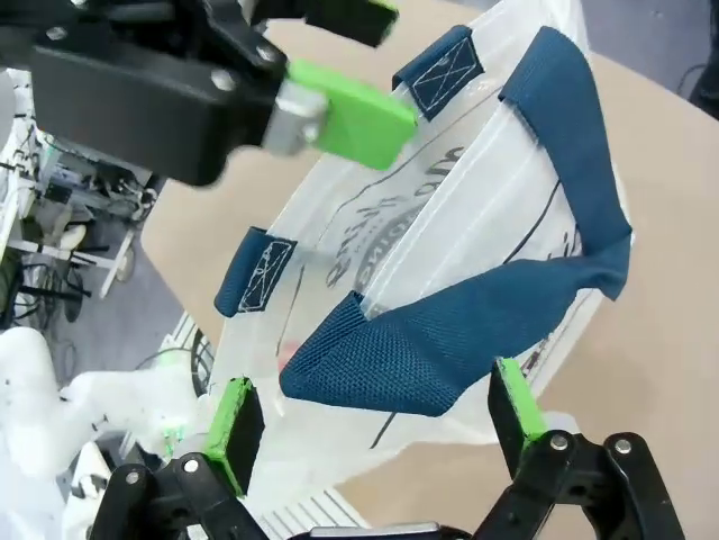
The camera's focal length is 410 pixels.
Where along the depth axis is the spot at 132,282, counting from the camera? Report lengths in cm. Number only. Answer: 240.3
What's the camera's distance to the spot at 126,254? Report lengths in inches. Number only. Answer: 95.9
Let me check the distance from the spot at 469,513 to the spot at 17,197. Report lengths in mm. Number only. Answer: 2506
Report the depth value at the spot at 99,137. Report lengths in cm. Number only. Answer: 8.9
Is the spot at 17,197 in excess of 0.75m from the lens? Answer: Yes.
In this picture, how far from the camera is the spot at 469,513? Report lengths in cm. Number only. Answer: 36.8
